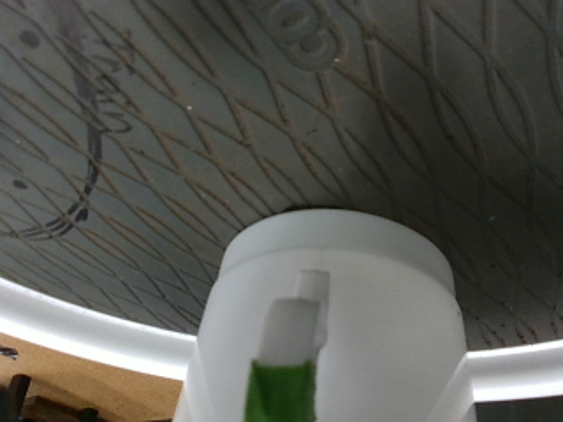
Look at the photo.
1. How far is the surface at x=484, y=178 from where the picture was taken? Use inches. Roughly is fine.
5 inches
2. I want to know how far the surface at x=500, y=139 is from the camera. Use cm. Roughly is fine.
11 centimetres
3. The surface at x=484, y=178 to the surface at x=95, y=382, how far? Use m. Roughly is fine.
0.82 metres
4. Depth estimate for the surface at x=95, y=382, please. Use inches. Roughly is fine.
32 inches
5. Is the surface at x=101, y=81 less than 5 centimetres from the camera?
no
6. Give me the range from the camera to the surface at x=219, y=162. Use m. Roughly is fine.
0.12 metres
